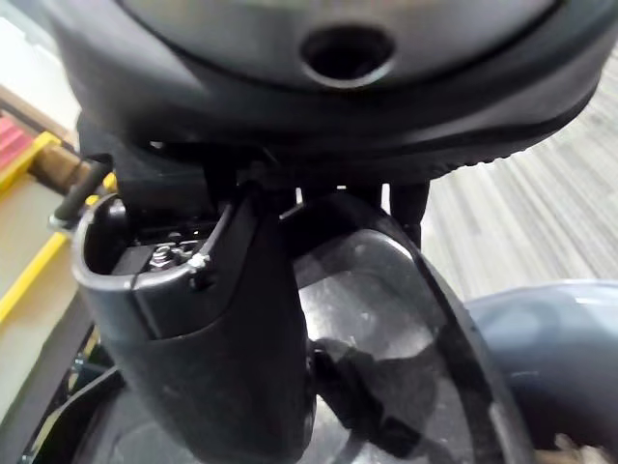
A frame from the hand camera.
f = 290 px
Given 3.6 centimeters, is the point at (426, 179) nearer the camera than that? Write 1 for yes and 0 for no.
0
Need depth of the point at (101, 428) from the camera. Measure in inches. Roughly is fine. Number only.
7
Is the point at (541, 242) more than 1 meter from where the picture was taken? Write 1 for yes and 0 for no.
0
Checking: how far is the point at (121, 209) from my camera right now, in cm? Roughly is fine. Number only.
6
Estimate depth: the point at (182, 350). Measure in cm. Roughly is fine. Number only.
5
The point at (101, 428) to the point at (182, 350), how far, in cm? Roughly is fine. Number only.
19
